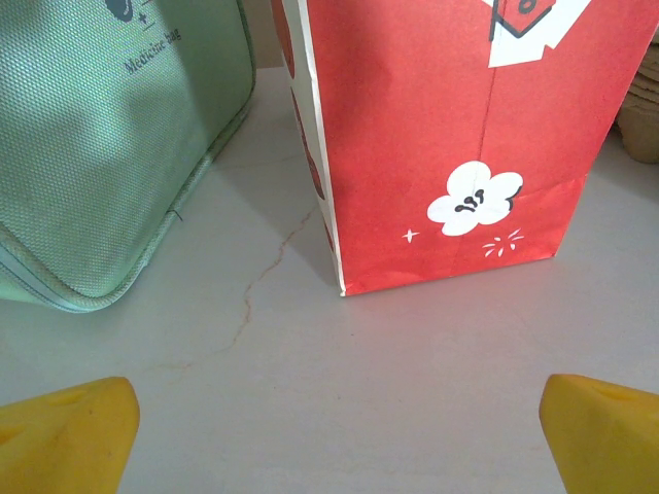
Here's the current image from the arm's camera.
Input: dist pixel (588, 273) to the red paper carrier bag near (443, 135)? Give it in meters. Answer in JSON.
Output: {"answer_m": 0.117}
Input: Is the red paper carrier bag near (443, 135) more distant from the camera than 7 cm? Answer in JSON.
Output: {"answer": true}
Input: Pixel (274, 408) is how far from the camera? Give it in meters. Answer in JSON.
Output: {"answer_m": 0.167}
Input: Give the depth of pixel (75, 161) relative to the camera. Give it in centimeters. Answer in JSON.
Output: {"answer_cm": 17.7}
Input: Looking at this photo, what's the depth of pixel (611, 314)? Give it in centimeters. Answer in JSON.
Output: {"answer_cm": 17.8}
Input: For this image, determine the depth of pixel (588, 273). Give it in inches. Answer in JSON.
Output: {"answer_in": 7.6}
